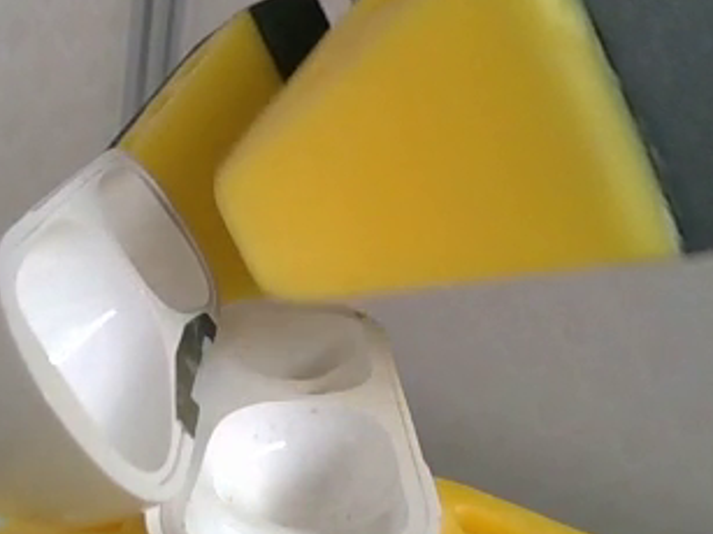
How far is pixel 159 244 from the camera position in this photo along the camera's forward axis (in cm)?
9.2

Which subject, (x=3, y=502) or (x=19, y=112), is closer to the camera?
(x=3, y=502)

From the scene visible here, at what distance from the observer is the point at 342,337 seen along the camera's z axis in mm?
96

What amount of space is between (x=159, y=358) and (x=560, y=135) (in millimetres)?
39

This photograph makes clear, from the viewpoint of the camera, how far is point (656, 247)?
0.083 meters

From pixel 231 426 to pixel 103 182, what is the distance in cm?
2.8

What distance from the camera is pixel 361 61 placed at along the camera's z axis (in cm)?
8.1

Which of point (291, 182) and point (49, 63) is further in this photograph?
point (49, 63)

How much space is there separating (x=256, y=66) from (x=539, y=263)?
0.314ft

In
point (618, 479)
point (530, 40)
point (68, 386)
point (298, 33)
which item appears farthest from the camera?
point (618, 479)

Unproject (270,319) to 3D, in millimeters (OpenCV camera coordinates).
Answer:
(-9, 6, 98)

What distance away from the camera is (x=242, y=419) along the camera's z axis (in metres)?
0.075

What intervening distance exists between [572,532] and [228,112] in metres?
0.106

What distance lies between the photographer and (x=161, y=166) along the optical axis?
0.500 feet

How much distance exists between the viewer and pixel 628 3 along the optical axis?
0.081 m

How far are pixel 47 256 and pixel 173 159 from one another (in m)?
0.092

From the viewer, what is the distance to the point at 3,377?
0.053 m

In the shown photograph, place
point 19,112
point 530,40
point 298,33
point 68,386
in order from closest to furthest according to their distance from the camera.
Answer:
1. point 68,386
2. point 530,40
3. point 298,33
4. point 19,112

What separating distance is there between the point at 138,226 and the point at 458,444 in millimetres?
727

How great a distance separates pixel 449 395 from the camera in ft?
2.567

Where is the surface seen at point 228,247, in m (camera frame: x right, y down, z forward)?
(-0.022, -0.003, 0.157)

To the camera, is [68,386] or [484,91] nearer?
[68,386]

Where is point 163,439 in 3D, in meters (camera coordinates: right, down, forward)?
(-0.014, 0.013, 0.066)
